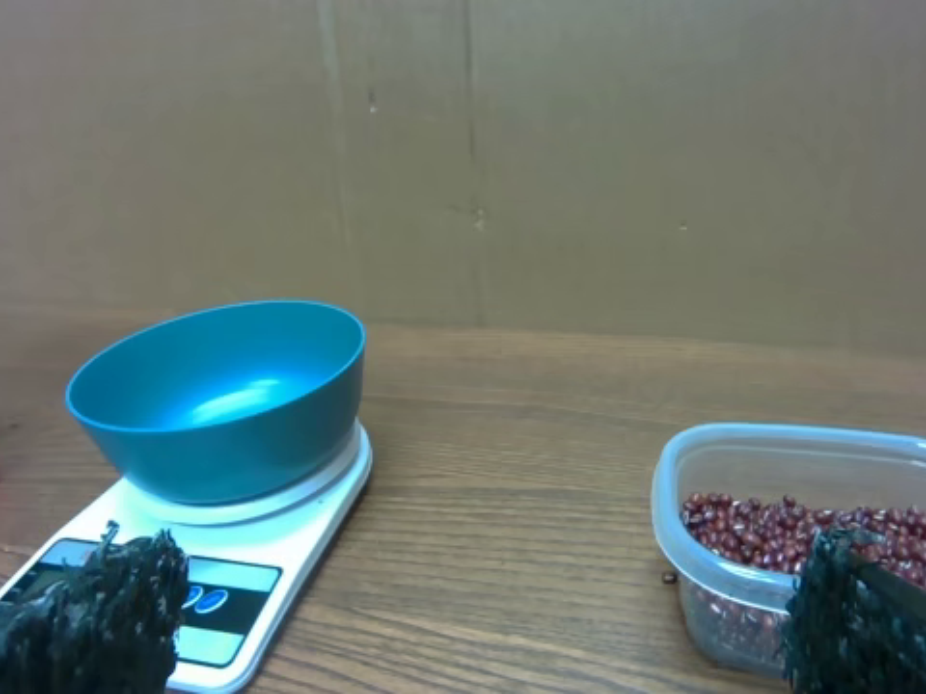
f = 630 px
Input: how far ahead of the gripper tips is the blue bowl at (217,401) along its axis
In millimetres, please. Just the number.
Output: 309
Input: how far sideways is the white scale at (255,542) from the tool tip
In millimetres, please. Just the number. Positive means left.
Output: 132
Input: With 100mm more along my pointing direction, would I still be short of the white scale at (255,542)? Answer yes or no.
Output: Yes.
Input: Looking at the image, how far left or right of the fingertips is the blue bowl at (217,401) in millimetres? Just the number. Positive means left.
Output: 198
